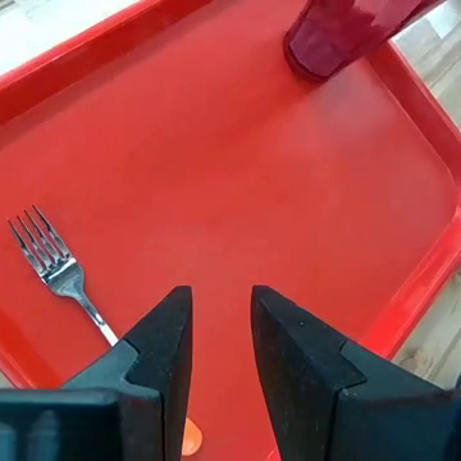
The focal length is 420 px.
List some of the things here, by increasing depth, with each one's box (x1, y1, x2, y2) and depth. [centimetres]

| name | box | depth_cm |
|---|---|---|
| silver fork | [8, 206, 119, 346] | 28.4 |
| red plastic cup | [284, 0, 442, 81] | 36.2 |

